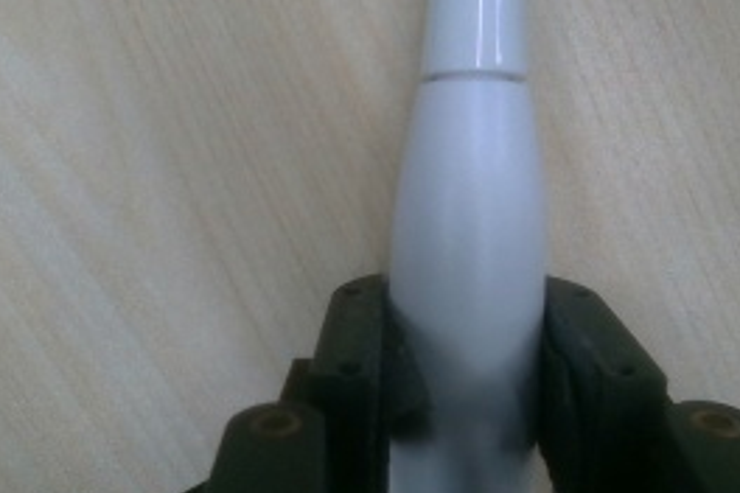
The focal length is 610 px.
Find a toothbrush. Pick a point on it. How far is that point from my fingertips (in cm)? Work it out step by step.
Where the fingertips would meet: at (450, 318), depth: about 11.2 cm
Toothbrush: at (466, 231), depth: about 8.1 cm
Ahead = object depth - fingertip depth = 8.1 - 11.2 = -3.1 cm
Right of the fingertips: about 0.0 cm
Down from the fingertips: about -1.3 cm
Total distance = sqrt(ahead^2 + right^2 + down^2) = sqrt((-3.1)^2 + 0.0^2 + (-1.3)^2) = 3.4 cm
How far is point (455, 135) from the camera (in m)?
0.080
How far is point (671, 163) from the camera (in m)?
0.106
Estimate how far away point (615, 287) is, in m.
0.111
